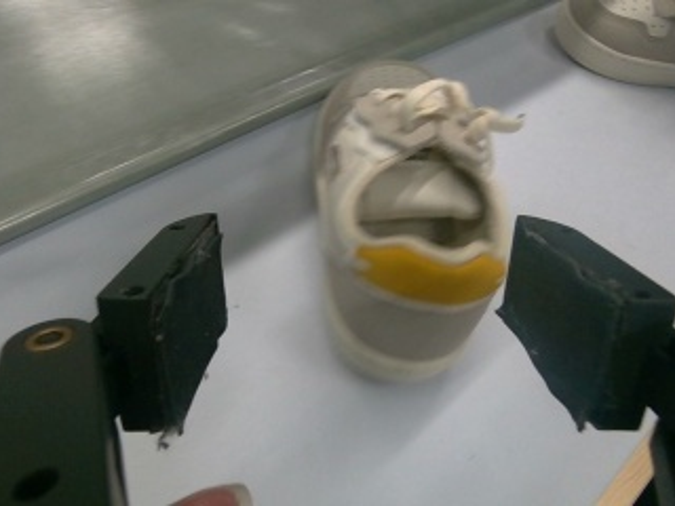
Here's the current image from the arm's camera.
Q1. Distance from camera to the point at <530, 456> minus distance to the point at <437, 329>: what is it?
A1. Roughly 3 cm.

Q2. At what distance from the camera does the point at <642, 205> appear?
A2. 26 cm from the camera.

Q3. Give me the depth of the point at <610, 317>.
A3. Close to 7 cm.

Q4. Quick check: how far is the point at <610, 317> from the point at <532, 55>?
A4. It comes to 30 cm.

Q5. Next: the point at <532, 55> or the point at <72, 190>, which is closer to the camera?
A5. The point at <72, 190> is nearer.

Q6. Depth to the point at <380, 336>, please.
A6. That's 16 cm.

Q7. How far off is the point at <72, 190> from the point at <642, 205>?
A7. Close to 30 cm.

